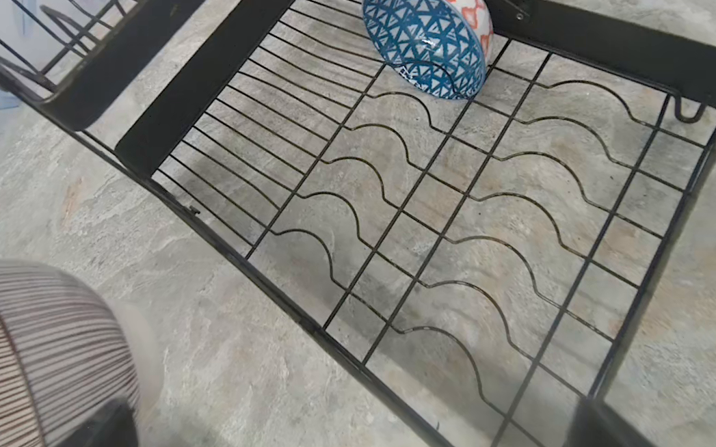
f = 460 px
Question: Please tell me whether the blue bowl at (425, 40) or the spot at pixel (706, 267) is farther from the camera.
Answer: The blue bowl at (425, 40)

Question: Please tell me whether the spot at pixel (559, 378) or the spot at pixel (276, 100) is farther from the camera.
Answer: The spot at pixel (276, 100)

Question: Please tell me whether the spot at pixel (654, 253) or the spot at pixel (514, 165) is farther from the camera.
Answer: The spot at pixel (514, 165)

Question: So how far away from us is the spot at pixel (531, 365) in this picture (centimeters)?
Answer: 31.2 centimetres

